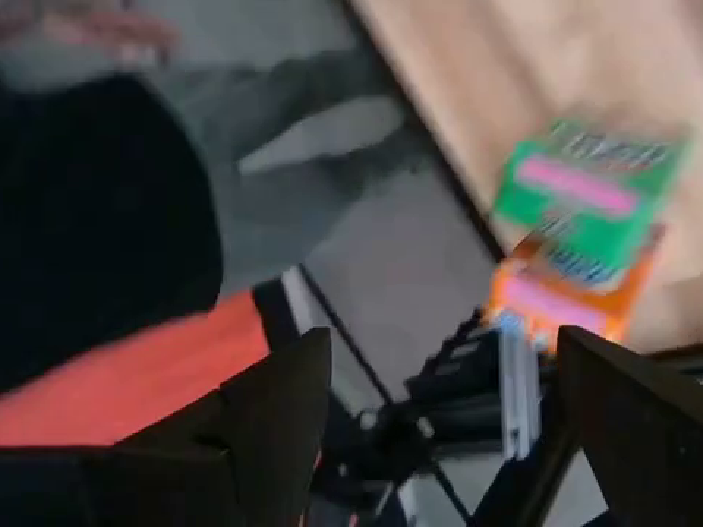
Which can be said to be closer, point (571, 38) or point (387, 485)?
point (571, 38)

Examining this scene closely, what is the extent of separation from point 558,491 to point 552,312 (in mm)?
128

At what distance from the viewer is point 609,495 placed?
79 millimetres

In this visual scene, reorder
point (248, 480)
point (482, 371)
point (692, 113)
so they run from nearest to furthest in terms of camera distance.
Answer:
point (248, 480), point (692, 113), point (482, 371)

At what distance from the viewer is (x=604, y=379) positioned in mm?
80

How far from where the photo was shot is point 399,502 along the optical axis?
1.748 ft

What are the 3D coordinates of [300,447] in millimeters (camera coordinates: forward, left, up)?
(84, 8, -32)

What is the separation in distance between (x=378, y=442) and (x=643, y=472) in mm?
513

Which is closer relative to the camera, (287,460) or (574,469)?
(287,460)

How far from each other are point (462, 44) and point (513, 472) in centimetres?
30.5

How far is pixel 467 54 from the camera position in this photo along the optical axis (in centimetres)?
34.4

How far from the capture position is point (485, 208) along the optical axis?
1.284ft

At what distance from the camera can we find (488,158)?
371mm

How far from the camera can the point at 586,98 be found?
30.2cm

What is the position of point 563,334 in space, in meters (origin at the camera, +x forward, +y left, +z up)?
(0.099, -0.046, -0.015)

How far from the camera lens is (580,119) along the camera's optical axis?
311mm

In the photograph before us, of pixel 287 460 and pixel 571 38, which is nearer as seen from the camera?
pixel 287 460

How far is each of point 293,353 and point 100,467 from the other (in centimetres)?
5.2

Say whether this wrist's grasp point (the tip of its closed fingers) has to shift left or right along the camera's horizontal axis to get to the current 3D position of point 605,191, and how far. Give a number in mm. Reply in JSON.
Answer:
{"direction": "right", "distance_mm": 90}

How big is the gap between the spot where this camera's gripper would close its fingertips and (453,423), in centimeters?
44.1

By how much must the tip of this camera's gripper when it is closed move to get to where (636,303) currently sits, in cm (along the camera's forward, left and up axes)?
(23.0, -19.2, -1.1)

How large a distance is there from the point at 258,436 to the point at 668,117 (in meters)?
0.315

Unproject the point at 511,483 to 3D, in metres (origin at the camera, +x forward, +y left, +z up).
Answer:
(0.303, -0.106, -0.145)

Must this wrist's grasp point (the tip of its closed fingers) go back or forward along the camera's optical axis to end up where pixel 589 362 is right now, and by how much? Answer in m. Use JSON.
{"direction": "back", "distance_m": 0.022}

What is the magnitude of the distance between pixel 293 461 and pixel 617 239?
184mm

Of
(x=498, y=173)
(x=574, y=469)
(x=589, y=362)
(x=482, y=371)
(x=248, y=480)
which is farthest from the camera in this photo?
(x=482, y=371)

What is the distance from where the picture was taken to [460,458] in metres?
0.535
